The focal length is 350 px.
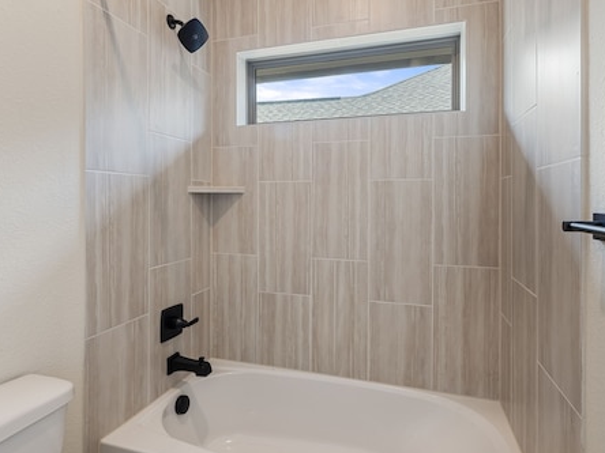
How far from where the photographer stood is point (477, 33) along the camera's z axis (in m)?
1.42

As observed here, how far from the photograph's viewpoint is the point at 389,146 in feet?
5.19

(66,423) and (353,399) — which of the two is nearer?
(66,423)

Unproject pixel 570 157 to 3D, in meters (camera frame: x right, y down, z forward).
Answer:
(0.63, -0.17, 0.78)

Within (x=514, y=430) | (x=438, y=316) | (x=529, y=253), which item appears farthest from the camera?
(x=438, y=316)

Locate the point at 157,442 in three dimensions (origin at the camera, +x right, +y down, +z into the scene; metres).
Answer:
(-0.49, 0.74, 1.27)

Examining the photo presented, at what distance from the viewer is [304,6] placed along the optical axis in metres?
1.66

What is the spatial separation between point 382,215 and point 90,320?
120 cm

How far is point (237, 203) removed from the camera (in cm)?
185

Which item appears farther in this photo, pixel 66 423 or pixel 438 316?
pixel 438 316

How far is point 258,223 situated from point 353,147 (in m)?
0.62

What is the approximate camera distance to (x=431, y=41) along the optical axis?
161cm

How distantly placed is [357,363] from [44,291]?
4.23ft

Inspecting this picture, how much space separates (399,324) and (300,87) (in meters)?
1.32

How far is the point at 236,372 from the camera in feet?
5.94

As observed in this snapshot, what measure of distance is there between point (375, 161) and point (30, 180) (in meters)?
1.28

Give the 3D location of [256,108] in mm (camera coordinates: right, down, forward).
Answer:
(-252, -676, 1935)

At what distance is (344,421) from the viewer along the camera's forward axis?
168 centimetres

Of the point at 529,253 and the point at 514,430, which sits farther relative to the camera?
the point at 514,430

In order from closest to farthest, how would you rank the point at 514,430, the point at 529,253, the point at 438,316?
the point at 529,253 < the point at 514,430 < the point at 438,316

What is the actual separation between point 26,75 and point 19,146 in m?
0.20

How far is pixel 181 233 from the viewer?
166 centimetres

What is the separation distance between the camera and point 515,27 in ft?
3.88
